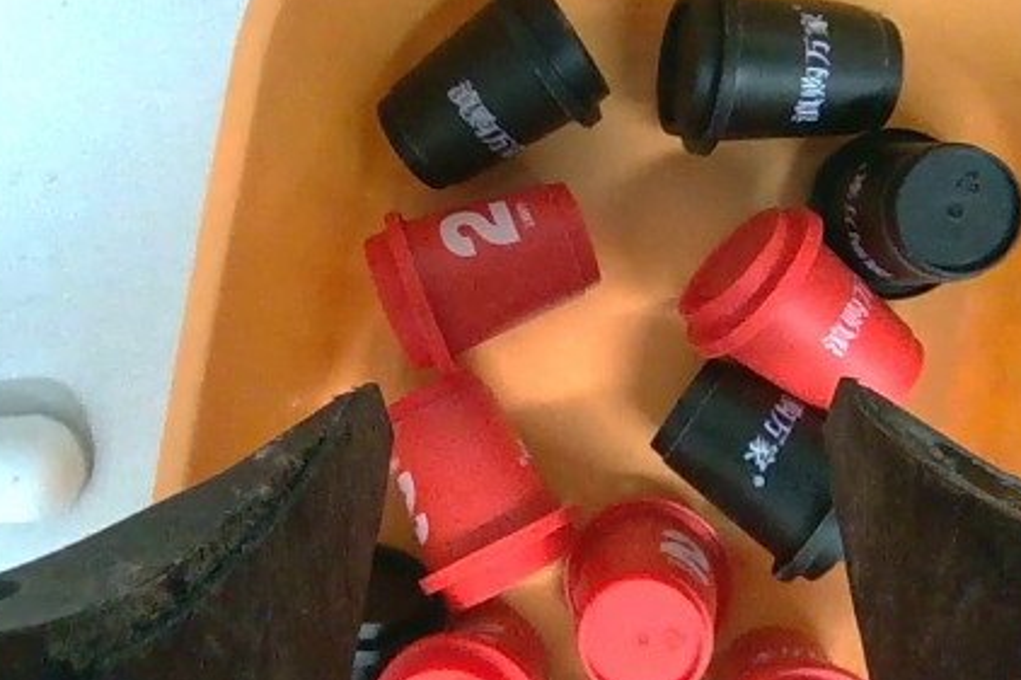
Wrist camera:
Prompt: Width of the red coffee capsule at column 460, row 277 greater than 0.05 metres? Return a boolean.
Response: False

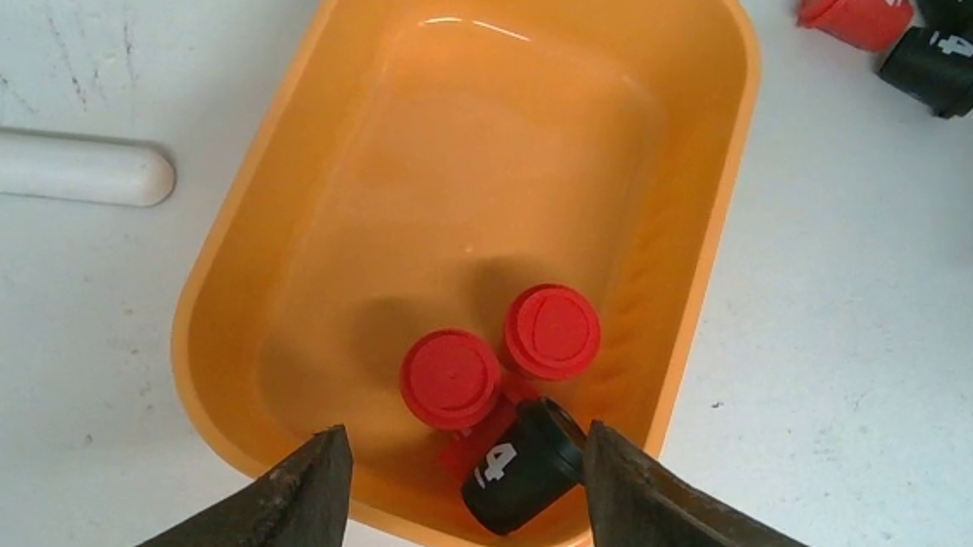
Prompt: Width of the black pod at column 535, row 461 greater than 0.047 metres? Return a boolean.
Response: False

